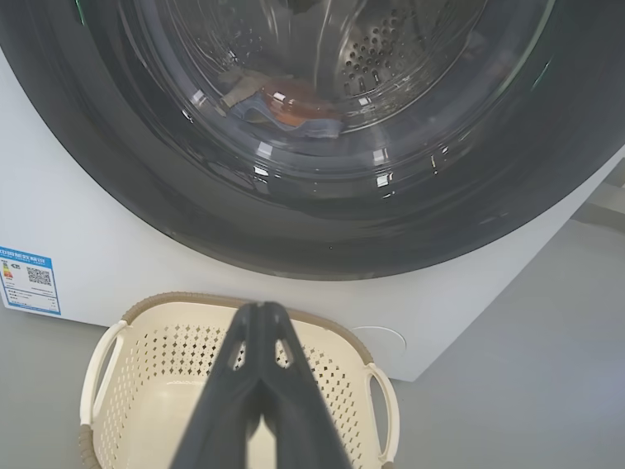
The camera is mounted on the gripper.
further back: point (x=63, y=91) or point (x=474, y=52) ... point (x=474, y=52)
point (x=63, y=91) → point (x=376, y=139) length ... 26.2 centimetres
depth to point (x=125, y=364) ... 39.8 centimetres
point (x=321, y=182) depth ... 37.1 centimetres
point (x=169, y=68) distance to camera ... 31.6 centimetres
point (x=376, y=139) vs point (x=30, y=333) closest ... point (x=376, y=139)
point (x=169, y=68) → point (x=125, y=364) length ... 29.5 centimetres
